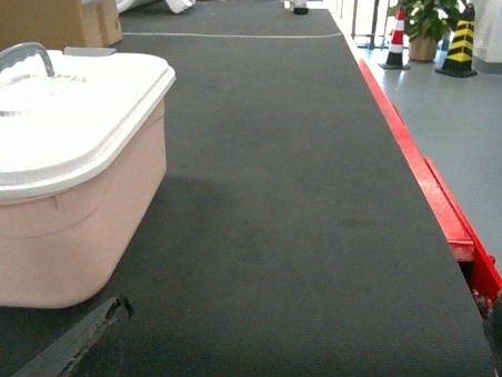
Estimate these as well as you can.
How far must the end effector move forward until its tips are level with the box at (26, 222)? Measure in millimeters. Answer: 199 millimeters from the fingertips.
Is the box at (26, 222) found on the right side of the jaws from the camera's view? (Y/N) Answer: N
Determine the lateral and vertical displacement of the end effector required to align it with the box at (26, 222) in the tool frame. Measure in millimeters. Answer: Shift 189 millimeters left and 103 millimeters down.
